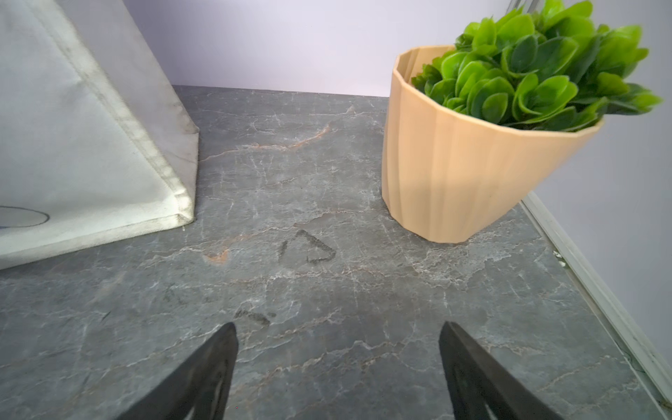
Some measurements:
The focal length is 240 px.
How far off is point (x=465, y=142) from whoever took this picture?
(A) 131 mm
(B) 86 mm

A

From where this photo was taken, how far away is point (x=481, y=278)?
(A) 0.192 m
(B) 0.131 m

A

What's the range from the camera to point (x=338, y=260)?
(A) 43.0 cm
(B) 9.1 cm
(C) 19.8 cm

C

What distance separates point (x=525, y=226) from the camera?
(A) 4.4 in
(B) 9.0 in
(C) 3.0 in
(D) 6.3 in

B

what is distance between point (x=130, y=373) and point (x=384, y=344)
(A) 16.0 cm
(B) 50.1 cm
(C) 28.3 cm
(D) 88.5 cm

A

